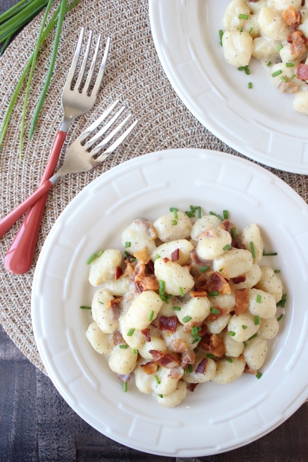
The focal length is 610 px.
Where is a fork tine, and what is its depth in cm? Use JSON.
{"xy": [75, 59], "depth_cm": 48.0}
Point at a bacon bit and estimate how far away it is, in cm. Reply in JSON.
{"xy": [165, 359], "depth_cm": 43.8}
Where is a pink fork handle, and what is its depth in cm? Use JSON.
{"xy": [33, 219], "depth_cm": 48.1}
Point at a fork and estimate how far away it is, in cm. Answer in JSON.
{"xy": [72, 109], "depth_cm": 48.7}
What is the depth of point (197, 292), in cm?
43.3
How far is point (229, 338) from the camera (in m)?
0.45
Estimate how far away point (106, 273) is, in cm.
45.1
